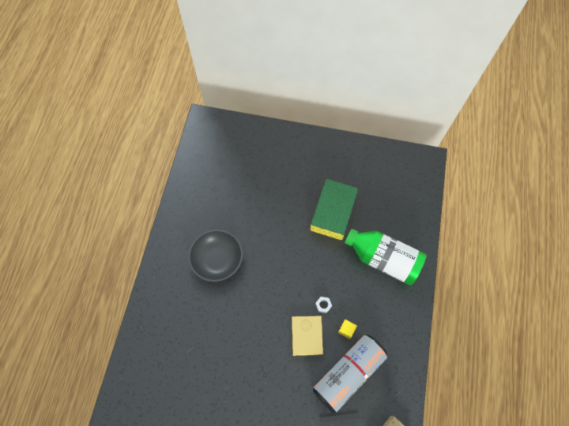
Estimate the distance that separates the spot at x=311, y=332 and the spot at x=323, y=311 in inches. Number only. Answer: 1.7
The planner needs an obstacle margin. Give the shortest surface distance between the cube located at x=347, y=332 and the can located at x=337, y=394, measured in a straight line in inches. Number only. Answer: 0.5
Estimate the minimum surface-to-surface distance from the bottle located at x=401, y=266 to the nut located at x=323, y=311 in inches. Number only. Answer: 3.6
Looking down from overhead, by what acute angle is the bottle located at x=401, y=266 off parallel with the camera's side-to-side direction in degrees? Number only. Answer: 28
